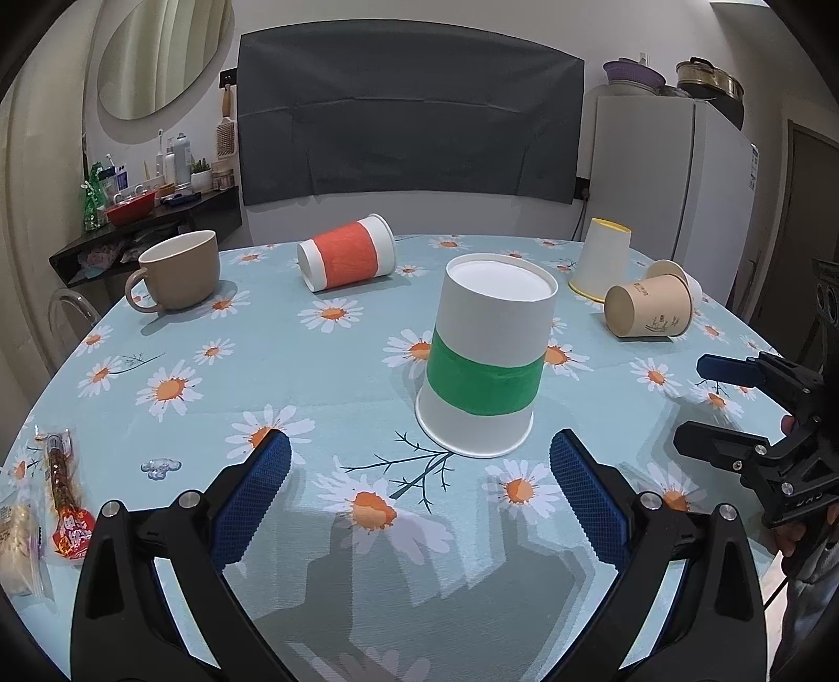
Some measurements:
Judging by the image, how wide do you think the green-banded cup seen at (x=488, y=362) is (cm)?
about 6 centimetres

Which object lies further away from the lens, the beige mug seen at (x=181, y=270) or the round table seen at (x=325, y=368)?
the beige mug

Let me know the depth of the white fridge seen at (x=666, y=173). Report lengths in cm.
about 65 centimetres

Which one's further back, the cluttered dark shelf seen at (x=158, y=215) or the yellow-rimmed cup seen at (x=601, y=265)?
the cluttered dark shelf

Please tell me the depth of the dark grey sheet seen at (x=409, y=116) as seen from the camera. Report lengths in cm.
about 81 centimetres

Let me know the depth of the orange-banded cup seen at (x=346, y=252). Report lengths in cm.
about 31 centimetres

